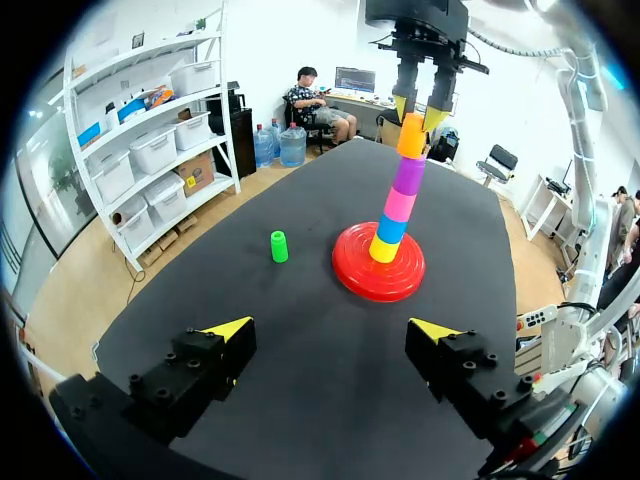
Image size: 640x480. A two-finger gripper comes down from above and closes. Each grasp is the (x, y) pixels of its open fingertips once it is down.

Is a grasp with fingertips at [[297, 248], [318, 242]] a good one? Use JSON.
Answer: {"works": false, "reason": "misses"}

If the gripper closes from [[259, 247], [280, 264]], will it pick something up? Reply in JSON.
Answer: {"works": false, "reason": "slips"}

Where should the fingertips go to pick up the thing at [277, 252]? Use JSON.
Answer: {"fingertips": [[266, 251], [292, 247]]}

